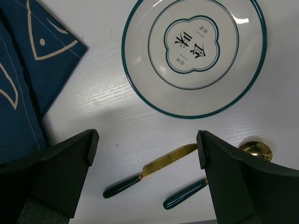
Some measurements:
(1) How far is it from the fingertips to the dark green handle @ <123, 185>?
Solution: 7.9 in in a straight line.
(2) The plate @ <193, 51> closer than 11 in to the fingertips? Reply YES or NO.
Solution: YES
